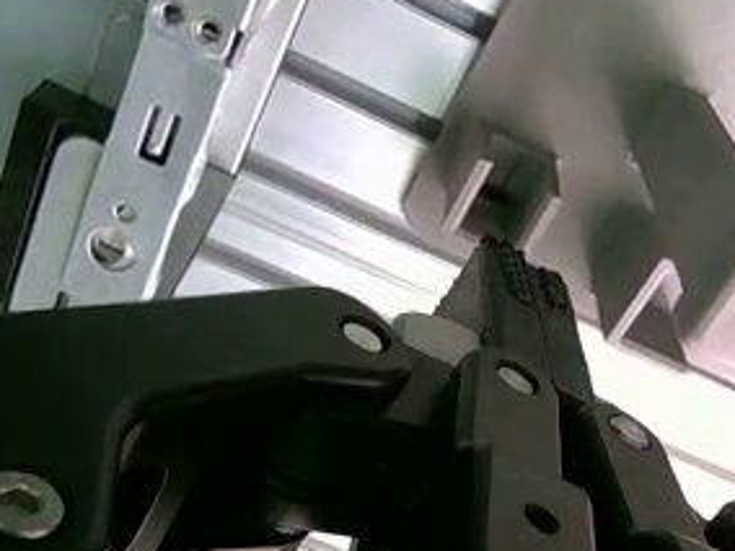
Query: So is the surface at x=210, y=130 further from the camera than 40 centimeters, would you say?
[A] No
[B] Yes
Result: A
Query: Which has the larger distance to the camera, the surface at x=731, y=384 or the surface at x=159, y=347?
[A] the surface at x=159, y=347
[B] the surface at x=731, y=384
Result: B
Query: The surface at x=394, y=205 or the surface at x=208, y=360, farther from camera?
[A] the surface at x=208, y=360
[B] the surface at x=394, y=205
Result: B
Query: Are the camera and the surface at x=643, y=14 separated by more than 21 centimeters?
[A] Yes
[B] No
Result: A
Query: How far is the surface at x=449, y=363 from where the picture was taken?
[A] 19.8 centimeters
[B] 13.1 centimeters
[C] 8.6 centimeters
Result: B
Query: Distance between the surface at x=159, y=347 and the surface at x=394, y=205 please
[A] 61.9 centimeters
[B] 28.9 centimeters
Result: B
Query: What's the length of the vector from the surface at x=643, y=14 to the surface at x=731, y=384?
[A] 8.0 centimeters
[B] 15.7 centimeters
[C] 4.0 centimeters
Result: B
